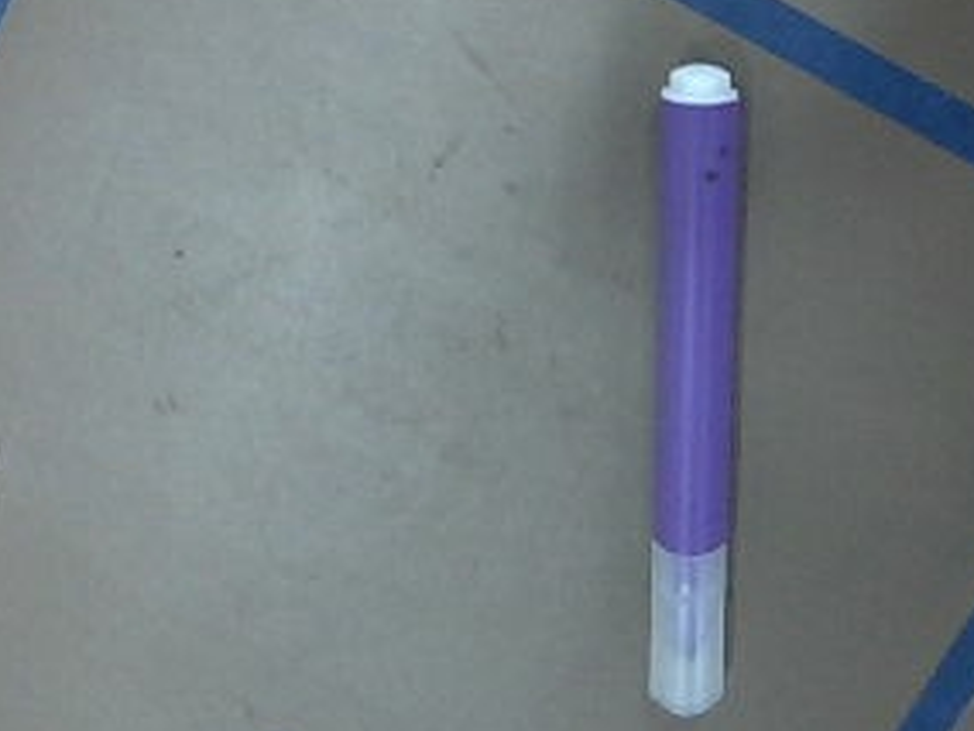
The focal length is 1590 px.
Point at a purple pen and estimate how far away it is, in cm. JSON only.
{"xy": [701, 111], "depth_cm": 30.3}
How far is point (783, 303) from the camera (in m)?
0.325
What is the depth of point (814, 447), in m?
0.331
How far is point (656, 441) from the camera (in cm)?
32.4
